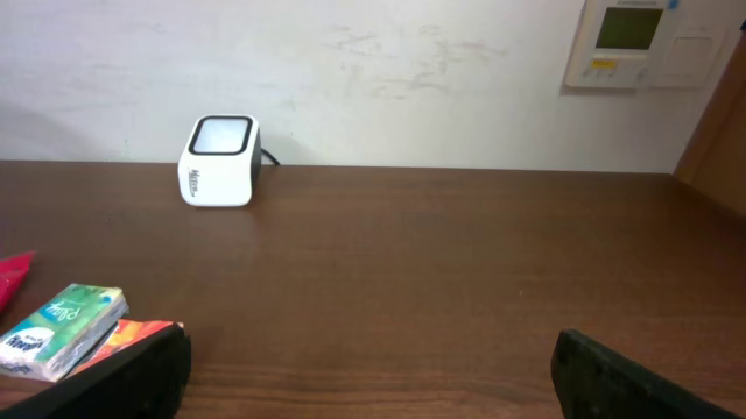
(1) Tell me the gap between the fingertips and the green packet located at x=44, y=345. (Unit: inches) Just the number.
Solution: 11.3
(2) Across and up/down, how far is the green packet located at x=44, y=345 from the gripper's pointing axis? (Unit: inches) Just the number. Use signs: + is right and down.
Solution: -8.9, 4.9
